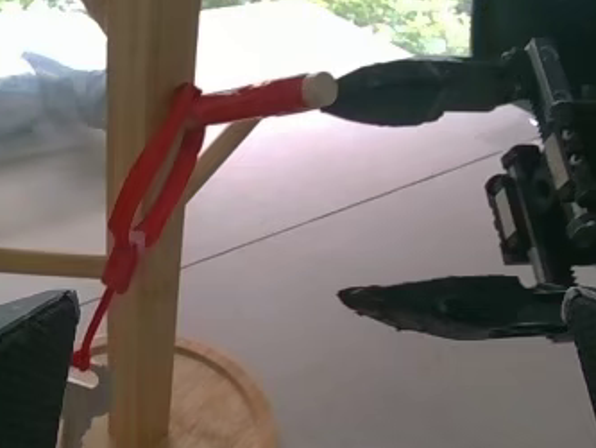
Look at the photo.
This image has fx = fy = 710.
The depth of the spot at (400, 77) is 232 millimeters.
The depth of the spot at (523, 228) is 235 millimeters.
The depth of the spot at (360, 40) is 863 millimeters.
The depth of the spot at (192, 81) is 233 millimeters.
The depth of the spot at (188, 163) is 232 millimeters.
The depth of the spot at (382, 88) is 233 millimeters.
